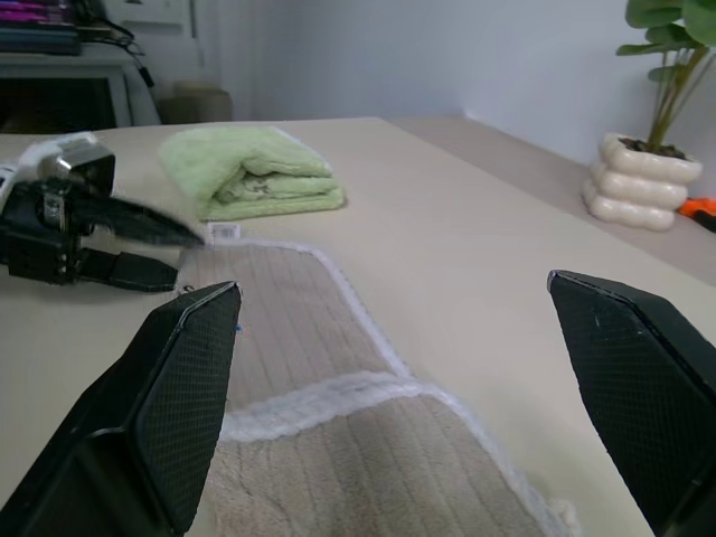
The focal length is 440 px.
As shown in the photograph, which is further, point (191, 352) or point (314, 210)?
point (314, 210)

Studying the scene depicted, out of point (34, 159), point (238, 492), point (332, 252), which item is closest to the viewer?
point (238, 492)

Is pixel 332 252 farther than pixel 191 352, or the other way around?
pixel 332 252

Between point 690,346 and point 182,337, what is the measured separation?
0.077 metres

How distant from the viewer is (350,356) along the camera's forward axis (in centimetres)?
25.8

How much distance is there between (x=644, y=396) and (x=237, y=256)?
1.000 ft

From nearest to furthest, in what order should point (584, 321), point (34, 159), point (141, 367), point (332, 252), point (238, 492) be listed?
point (141, 367), point (584, 321), point (238, 492), point (34, 159), point (332, 252)

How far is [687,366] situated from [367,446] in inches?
6.54

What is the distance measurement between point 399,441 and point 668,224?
448 mm

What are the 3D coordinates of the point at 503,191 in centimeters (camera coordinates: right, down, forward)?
(18.2, -9.1, 53.9)

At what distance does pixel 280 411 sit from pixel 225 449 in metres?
0.031

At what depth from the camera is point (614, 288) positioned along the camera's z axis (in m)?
0.081

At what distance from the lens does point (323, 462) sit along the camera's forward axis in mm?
198

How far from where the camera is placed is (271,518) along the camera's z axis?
0.176 meters

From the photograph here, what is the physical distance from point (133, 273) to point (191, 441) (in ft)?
0.817

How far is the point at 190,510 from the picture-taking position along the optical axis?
7.0 centimetres

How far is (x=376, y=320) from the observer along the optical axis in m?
0.290

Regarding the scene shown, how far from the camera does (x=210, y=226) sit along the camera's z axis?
1.248 ft

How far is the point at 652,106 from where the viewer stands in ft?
1.900

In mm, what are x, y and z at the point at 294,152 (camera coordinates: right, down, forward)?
(-59, -114, 441)

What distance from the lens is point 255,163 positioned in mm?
397

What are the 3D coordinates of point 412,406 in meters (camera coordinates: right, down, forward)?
(0.030, 0.073, 0.230)

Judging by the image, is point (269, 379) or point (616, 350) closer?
point (616, 350)
